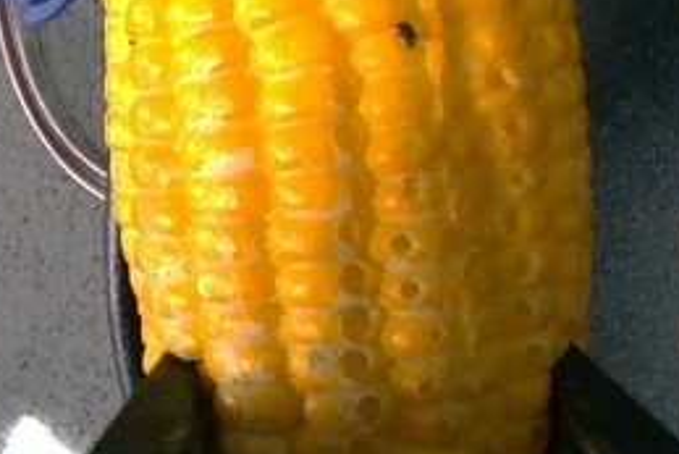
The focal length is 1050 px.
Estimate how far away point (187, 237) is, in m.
0.090
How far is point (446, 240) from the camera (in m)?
0.085
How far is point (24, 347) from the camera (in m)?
0.370
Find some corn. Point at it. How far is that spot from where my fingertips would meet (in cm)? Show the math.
Where the fingertips would meet: at (337, 352), depth ≈ 10.0 cm
Corn: at (349, 158), depth ≈ 8.5 cm
Forward = object depth - fingertip depth = 8.5 - 10.0 = -1.5 cm
Right of the fingertips ≈ 0.0 cm
Down from the fingertips ≈ -1.9 cm
Straight-line distance = √(forward² + right² + down²) = √((-1.5)² + 0.0² + (-1.9)²) = 2.4 cm
